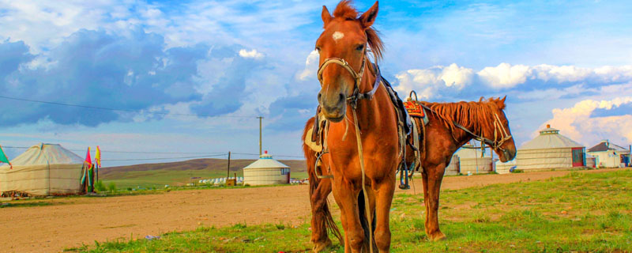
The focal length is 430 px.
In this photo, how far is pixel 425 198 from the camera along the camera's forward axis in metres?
5.99

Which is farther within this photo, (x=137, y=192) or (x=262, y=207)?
(x=137, y=192)

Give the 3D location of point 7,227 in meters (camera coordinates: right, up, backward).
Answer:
(-7.07, -2.31, -9.91)

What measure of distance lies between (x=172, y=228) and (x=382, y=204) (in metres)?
6.58

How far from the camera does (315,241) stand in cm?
538

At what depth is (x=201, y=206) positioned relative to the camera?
570 inches

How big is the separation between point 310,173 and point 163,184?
5755cm

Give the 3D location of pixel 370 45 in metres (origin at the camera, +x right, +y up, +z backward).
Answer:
(0.43, 0.63, -3.37)

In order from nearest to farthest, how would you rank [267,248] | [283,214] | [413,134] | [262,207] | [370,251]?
1. [370,251]
2. [413,134]
3. [267,248]
4. [283,214]
5. [262,207]

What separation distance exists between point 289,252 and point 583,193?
8986mm

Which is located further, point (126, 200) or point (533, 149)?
point (533, 149)

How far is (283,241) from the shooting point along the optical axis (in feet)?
19.7

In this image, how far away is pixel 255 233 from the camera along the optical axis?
6.78 m

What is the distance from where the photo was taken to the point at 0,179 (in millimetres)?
23172

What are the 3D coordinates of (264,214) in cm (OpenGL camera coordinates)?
(-128, -218, -1070)

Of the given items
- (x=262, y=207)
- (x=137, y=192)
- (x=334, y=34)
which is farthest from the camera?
(x=137, y=192)

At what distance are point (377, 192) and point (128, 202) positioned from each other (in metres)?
17.6

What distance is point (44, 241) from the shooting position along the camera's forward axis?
24.0 feet

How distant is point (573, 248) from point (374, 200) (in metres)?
2.62

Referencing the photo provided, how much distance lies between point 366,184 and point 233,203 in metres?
12.8

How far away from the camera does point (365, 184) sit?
3.19m

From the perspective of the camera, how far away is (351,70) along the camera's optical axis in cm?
261
